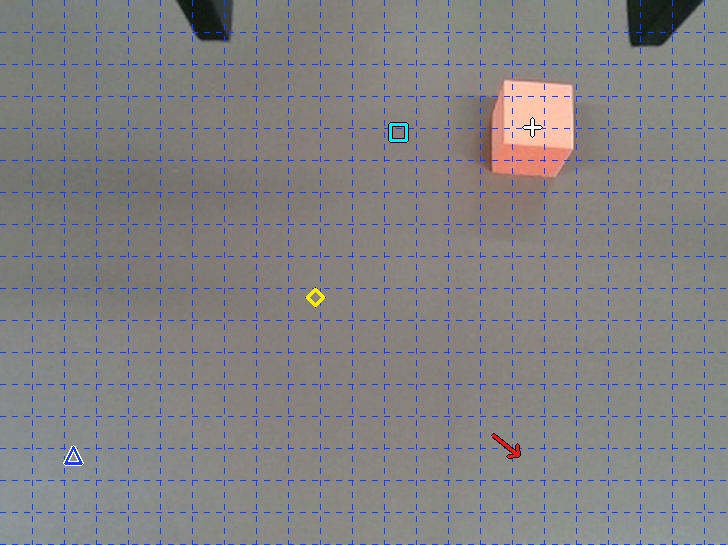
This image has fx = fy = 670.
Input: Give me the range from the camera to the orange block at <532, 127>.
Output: about 579 millimeters
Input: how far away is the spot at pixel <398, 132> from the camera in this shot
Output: about 641 millimeters
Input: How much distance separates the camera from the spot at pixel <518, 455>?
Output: about 548 millimeters
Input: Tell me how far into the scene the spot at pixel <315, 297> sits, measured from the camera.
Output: about 591 millimeters
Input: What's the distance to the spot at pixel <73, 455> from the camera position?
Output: about 552 millimeters
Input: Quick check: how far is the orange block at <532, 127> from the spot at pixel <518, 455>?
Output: about 279 millimeters
